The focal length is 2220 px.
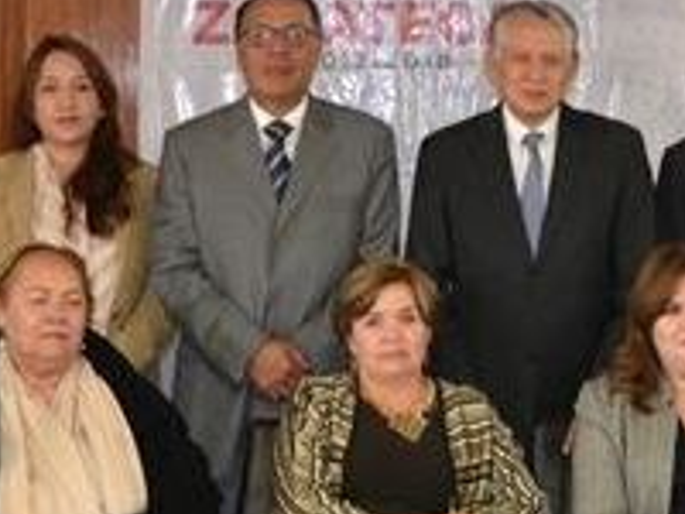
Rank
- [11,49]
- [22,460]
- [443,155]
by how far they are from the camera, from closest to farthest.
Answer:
[22,460]
[443,155]
[11,49]

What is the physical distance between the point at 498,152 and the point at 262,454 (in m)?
0.88

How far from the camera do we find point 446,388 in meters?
3.87

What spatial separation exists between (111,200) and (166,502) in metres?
0.89

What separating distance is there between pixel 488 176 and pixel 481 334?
1.04 ft

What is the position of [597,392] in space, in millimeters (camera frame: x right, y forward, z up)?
(443, 3858, -236)

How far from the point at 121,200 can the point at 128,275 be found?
0.50ft

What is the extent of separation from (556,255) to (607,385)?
60cm

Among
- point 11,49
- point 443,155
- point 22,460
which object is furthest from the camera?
point 11,49

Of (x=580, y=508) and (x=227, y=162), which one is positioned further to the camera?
(x=227, y=162)

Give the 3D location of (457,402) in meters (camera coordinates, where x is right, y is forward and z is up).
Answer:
(0.20, 3.84, -0.25)

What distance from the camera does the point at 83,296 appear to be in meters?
3.81

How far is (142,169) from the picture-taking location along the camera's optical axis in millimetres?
4710

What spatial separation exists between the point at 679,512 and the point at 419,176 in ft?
3.33

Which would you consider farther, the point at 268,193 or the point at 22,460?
the point at 268,193

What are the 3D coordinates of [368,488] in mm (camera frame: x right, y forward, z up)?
(44, 3784, -391)

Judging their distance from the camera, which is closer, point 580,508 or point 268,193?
point 580,508

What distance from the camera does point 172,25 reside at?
18.6 ft

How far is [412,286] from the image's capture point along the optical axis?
3.78 metres

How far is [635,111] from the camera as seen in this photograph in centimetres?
566

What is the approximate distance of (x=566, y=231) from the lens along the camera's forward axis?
441 cm

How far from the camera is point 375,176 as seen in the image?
4.60 meters

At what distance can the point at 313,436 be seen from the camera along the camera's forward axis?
12.4 ft
